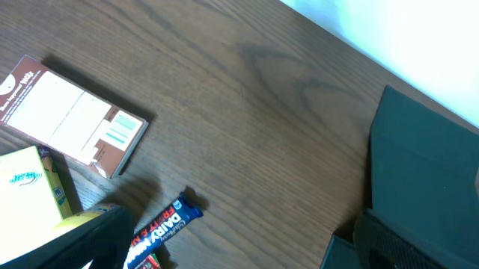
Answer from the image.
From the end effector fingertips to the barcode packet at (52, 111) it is 27.4cm.
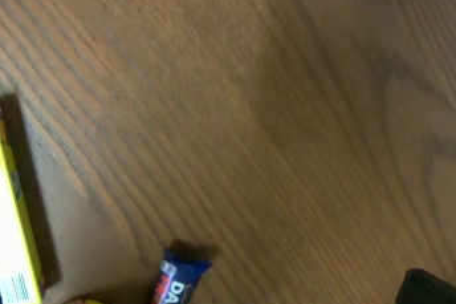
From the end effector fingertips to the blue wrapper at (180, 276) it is 24.3cm.
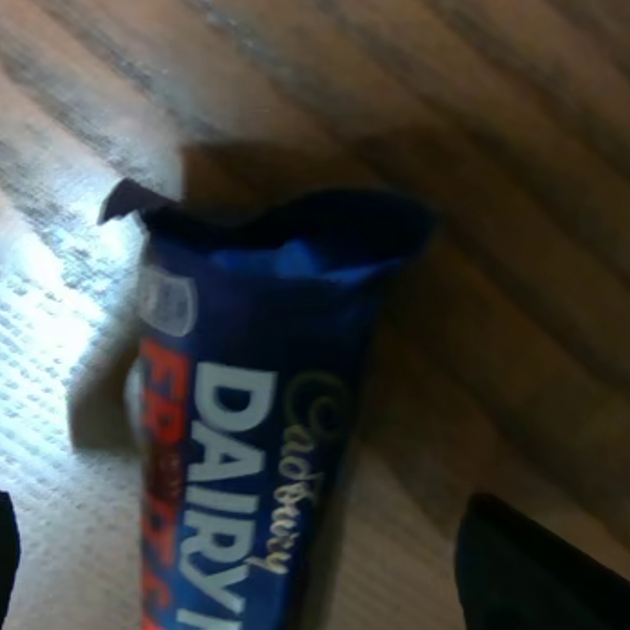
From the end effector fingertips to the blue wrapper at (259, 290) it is 4.5cm.
